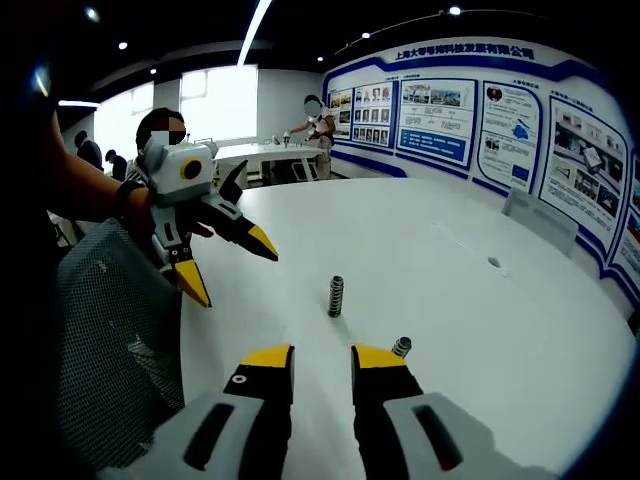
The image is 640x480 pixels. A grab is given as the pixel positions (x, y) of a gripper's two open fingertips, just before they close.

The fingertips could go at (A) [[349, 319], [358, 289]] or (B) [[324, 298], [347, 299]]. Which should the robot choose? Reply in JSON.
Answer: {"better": "B", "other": "slips"}

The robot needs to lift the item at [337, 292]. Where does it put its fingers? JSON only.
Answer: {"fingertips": [[310, 299], [360, 297]]}

